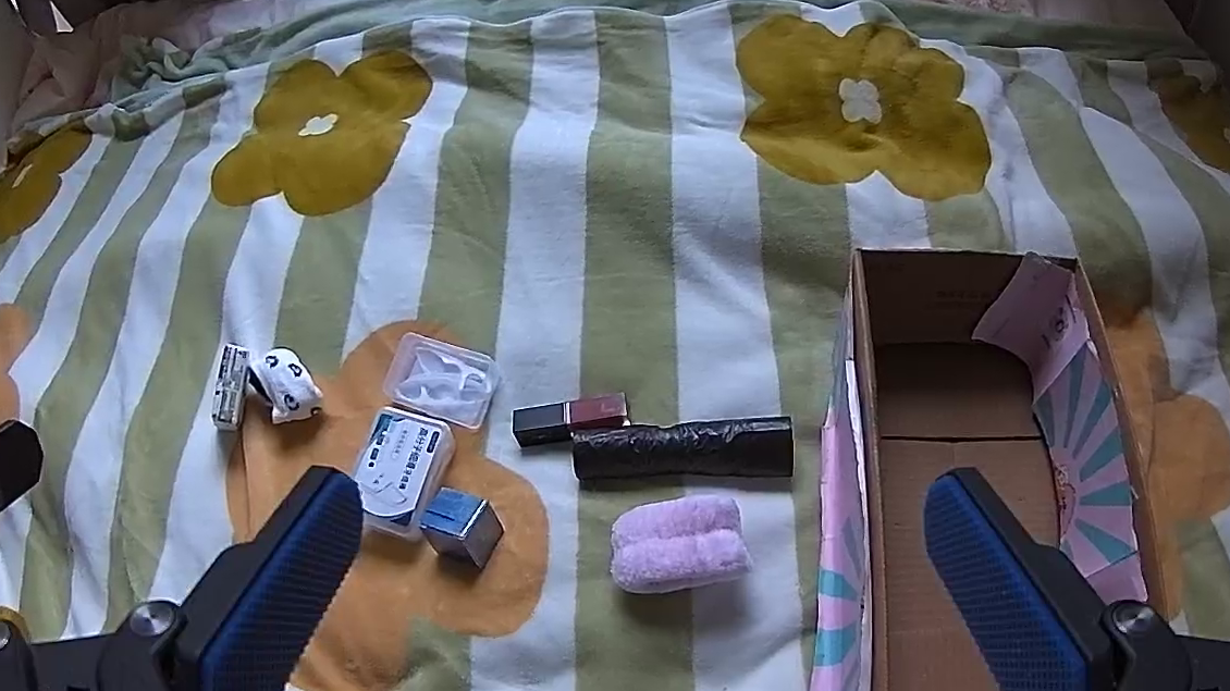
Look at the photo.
### Sweeping sideways from the photo's centre, which direction gets you to the edge without ever passing the open cardboard box at pixel (926, 613), left or right?
left

### Which image half, right or left, should the arm drop a lid in so it shares a side with the part of the open cardboard box at pixel (926, 613)?
right

